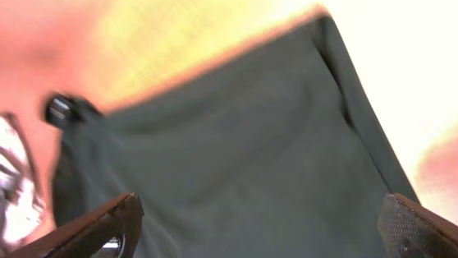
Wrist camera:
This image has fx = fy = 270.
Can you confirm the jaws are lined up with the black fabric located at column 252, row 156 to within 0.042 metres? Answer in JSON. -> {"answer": false}
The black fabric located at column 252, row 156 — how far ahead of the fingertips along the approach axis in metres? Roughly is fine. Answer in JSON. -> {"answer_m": 0.17}
